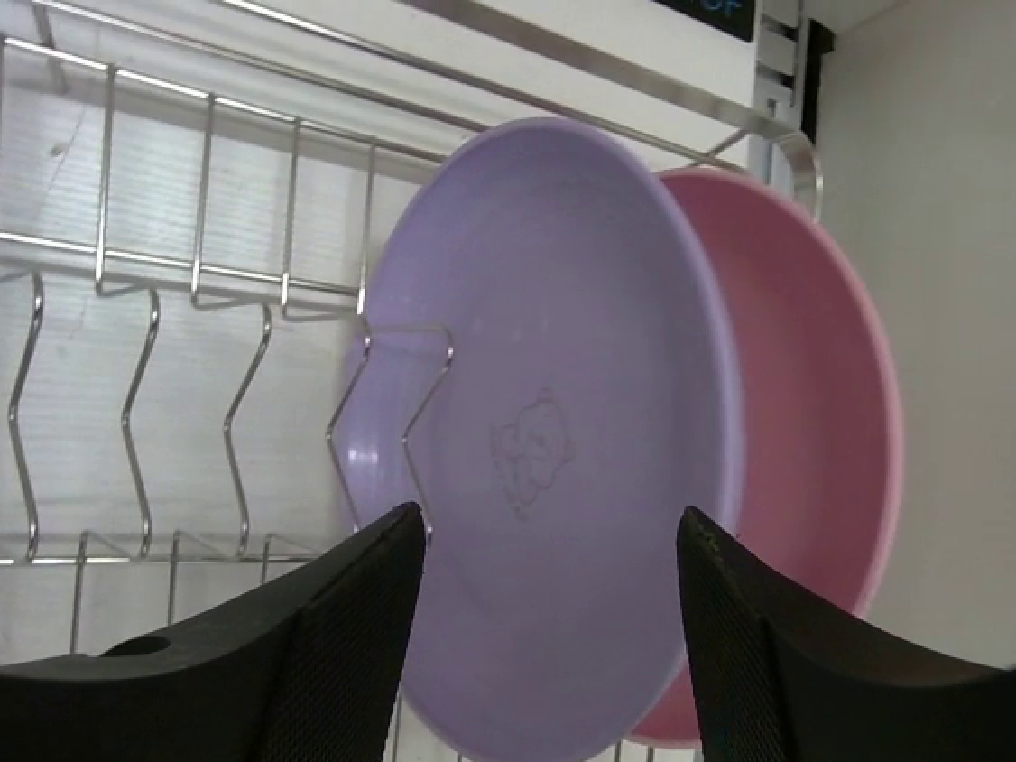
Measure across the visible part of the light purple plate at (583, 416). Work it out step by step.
Physical size ≈ 17.7 cm
Opposite edges: (531, 122), (593, 756)
Size in pixels = √((593 - 531)² + (756 - 122)²) = 637 px
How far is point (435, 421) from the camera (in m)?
0.27
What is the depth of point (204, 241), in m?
0.27
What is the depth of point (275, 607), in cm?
9.0
